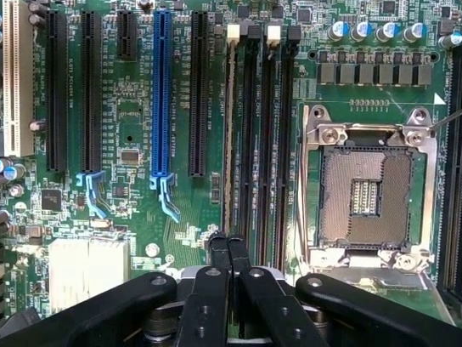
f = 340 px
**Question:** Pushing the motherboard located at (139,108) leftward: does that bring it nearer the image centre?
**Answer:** No.

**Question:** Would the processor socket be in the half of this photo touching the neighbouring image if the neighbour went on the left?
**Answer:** No.

